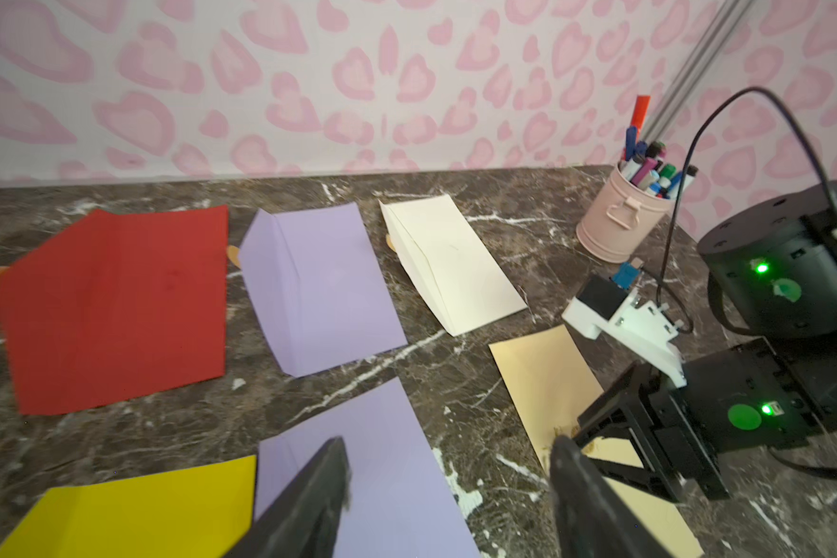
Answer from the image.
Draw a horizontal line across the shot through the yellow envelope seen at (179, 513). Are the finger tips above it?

Yes.

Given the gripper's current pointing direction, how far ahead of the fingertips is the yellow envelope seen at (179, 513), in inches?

~2.6 in.

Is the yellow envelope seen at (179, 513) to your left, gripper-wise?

Yes.

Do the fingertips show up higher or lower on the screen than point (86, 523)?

Higher.

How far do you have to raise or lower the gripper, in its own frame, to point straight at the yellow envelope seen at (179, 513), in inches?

Down 6.1 in.

